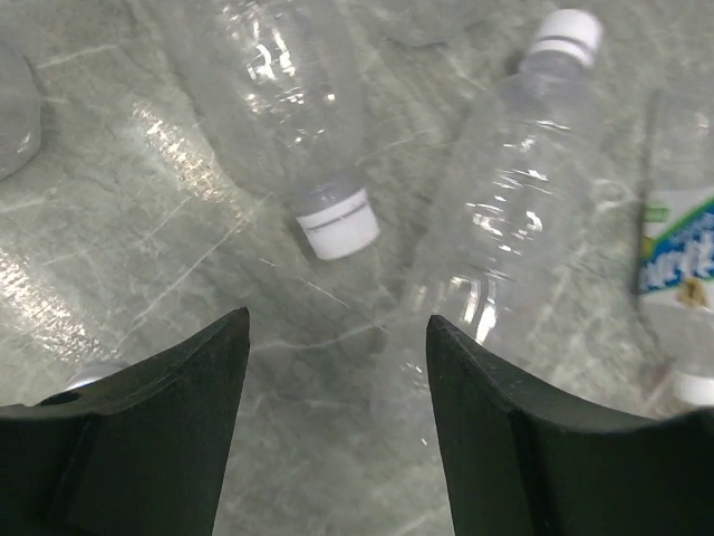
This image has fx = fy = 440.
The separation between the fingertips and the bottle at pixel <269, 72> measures 12 centimetres.
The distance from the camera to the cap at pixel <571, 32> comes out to 20 centimetres.
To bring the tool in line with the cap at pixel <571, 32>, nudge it right.
